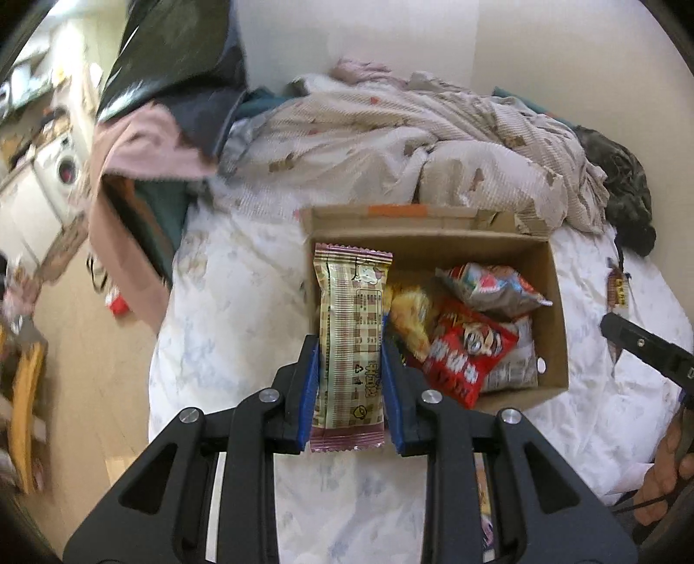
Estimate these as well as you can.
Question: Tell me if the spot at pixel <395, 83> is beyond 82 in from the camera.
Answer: No.

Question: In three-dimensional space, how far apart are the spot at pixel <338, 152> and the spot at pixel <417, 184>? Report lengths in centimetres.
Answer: About 18.5 cm.

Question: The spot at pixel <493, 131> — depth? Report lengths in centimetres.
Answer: About 53.0 cm.

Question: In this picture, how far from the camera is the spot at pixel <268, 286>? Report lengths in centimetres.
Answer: About 39.5 cm.

